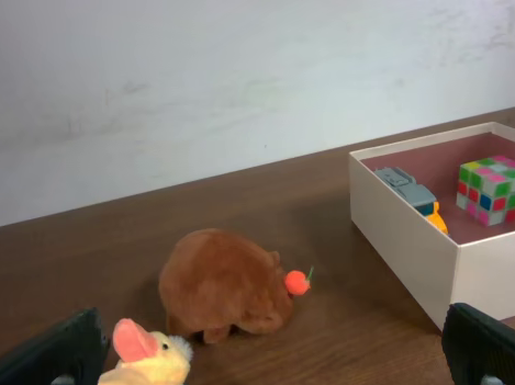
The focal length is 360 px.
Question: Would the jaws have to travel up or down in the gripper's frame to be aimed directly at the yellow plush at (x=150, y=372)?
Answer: Down.

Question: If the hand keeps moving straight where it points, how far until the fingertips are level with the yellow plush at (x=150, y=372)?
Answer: 9.3 centimeters.

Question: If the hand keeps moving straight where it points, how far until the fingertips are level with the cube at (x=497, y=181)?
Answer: 27.7 centimeters.

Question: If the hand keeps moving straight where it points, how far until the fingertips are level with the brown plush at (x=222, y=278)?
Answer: 15.6 centimeters.

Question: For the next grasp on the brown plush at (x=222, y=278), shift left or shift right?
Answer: Left.

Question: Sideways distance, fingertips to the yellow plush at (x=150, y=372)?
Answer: 8.6 centimeters to the left.

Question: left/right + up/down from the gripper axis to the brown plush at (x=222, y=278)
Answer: 4.4 centimeters to the left, 10.9 centimeters down.

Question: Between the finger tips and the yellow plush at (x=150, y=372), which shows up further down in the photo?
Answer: The yellow plush at (x=150, y=372).

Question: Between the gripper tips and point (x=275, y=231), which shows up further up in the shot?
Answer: Point (x=275, y=231).

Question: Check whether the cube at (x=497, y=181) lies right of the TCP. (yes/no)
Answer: Yes.

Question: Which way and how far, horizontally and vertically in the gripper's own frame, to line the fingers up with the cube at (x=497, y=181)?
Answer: 23.4 centimeters to the right, 7.8 centimeters down.

